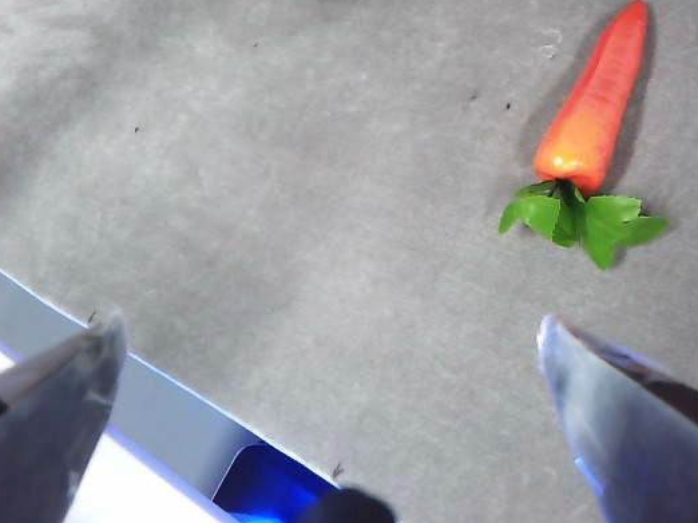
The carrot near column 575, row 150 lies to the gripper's right.
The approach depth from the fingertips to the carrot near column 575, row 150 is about 20.6 cm.
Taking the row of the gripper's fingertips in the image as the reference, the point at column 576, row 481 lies below it.
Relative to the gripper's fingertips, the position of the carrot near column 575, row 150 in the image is higher.
